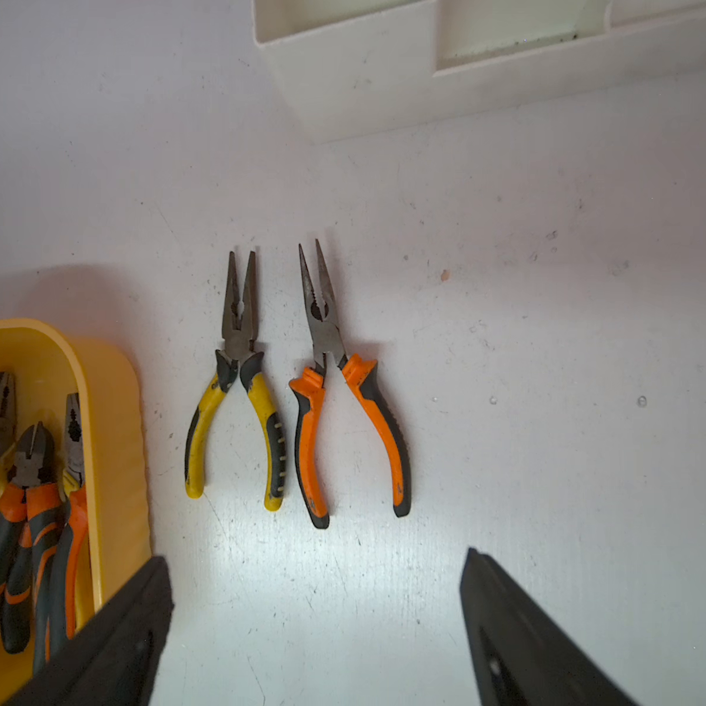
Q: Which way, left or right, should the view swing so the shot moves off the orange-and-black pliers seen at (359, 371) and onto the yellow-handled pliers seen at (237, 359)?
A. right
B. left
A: B.
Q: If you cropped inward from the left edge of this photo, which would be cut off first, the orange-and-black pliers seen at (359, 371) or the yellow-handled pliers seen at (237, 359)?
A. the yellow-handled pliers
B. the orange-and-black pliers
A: A.
